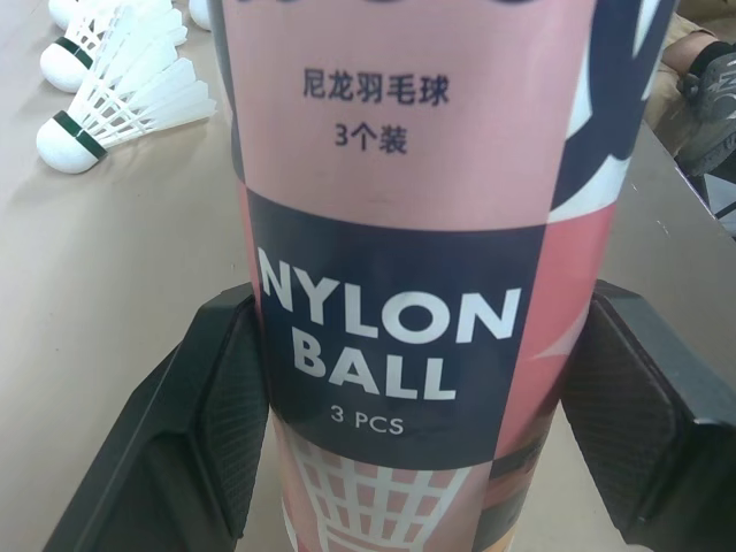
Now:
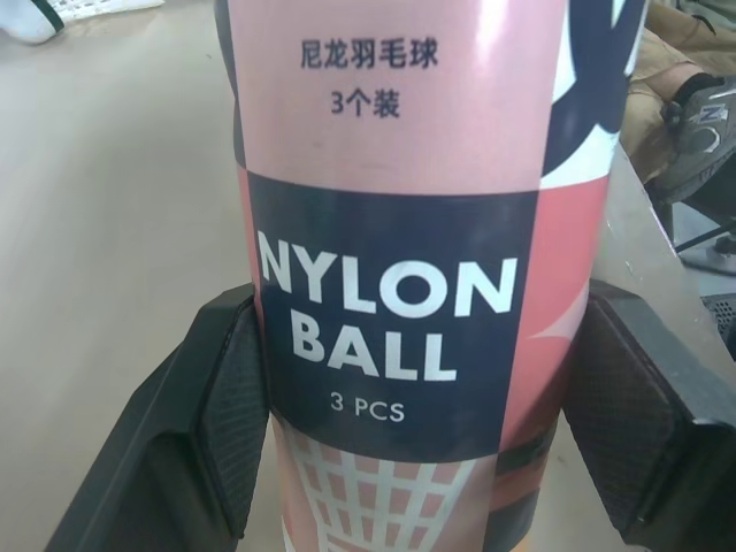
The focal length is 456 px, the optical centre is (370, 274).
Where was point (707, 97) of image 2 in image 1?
[725, 64]
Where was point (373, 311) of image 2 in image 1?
moved
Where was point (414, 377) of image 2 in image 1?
moved
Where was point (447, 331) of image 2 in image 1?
moved
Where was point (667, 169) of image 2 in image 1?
[689, 142]
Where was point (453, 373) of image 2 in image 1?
moved
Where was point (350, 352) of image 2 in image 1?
moved
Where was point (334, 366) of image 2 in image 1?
moved
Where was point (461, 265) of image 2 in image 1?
moved
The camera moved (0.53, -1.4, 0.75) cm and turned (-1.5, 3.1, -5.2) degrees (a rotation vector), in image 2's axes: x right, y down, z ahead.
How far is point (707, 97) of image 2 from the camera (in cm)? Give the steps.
In image 1: (725, 64)
Lens distortion: small
Corrected for the turn = (725, 64) rotated by (1.5, -3.1, 5.2) degrees = (708, 89)
Disparity in y = 89 − 97 = -8 px, too small to triangulate
Estimated depth ≈ 69.1 cm
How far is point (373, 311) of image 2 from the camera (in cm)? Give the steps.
In image 1: it moved, so can't triangulate
Estimated depth ≈ 6.0 cm
